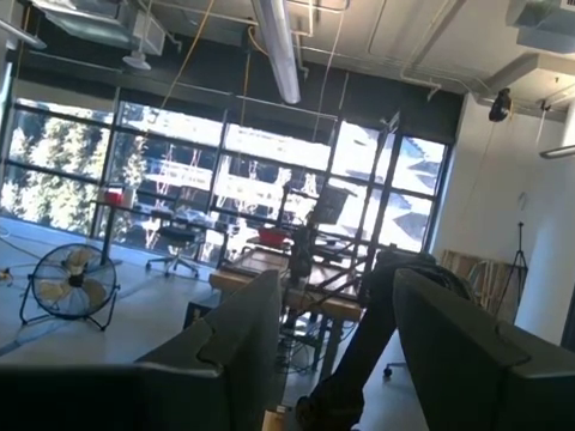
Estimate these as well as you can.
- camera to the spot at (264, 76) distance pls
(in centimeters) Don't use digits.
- four hundred seventy-two centimetres
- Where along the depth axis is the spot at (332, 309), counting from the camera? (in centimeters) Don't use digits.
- one hundred eighty-five centimetres
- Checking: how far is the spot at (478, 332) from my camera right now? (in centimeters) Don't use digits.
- seven centimetres
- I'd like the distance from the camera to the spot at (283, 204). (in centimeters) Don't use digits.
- four hundred sixty-eight centimetres
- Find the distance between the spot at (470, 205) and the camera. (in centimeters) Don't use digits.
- four hundred forty-six centimetres
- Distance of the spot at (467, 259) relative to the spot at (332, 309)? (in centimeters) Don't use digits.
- three hundred twenty-five centimetres
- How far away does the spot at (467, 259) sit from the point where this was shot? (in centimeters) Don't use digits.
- four hundred forty-seven centimetres
